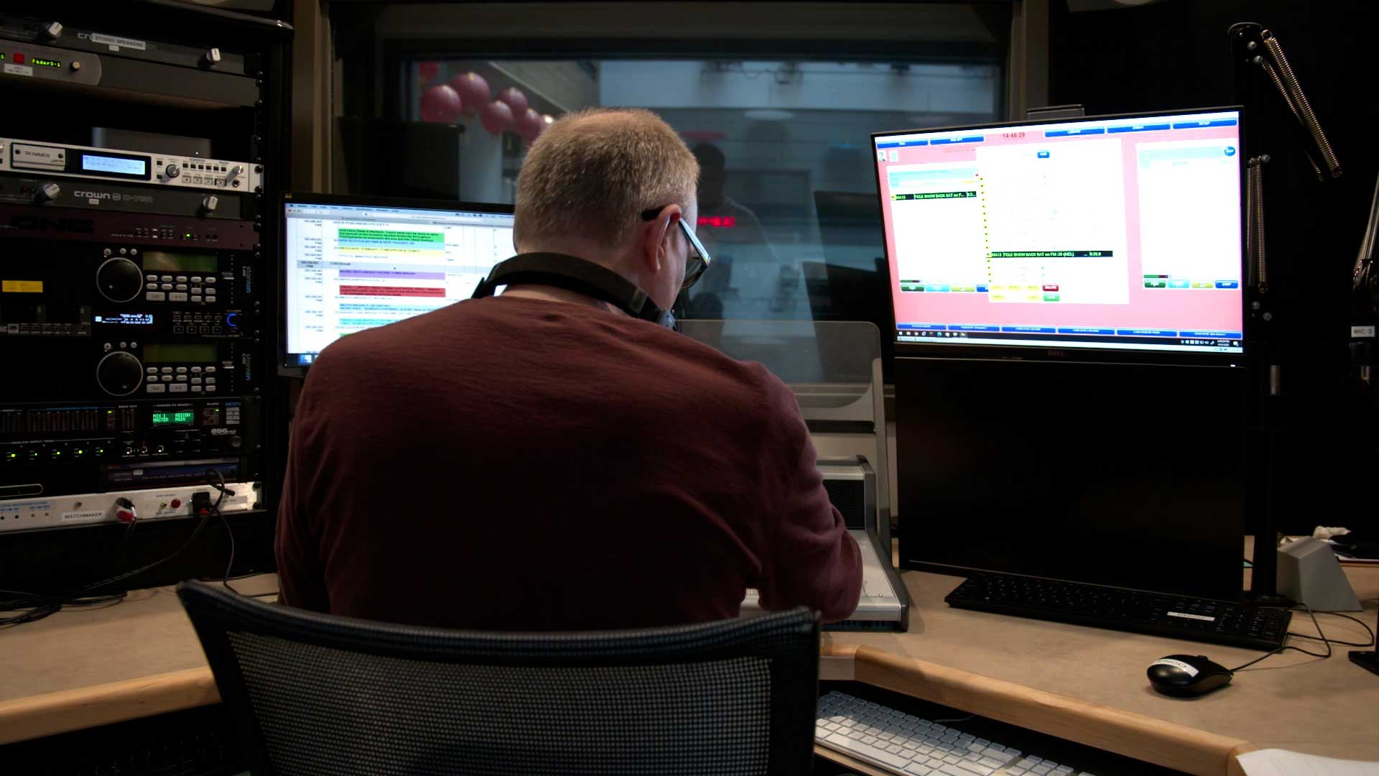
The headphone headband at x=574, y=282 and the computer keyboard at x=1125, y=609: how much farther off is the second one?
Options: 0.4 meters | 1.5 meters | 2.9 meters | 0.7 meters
0.4 meters
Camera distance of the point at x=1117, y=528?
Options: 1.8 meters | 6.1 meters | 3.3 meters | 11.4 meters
1.8 meters
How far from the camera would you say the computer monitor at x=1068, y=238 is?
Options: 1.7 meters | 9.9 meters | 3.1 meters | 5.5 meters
1.7 meters
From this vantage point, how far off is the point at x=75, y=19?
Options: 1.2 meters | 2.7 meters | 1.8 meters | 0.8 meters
1.8 meters
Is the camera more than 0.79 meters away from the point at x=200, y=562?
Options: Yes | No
Yes
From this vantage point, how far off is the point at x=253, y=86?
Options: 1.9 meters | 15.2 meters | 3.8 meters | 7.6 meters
1.9 meters
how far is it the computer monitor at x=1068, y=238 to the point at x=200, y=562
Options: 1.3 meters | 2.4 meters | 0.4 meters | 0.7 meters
1.3 meters
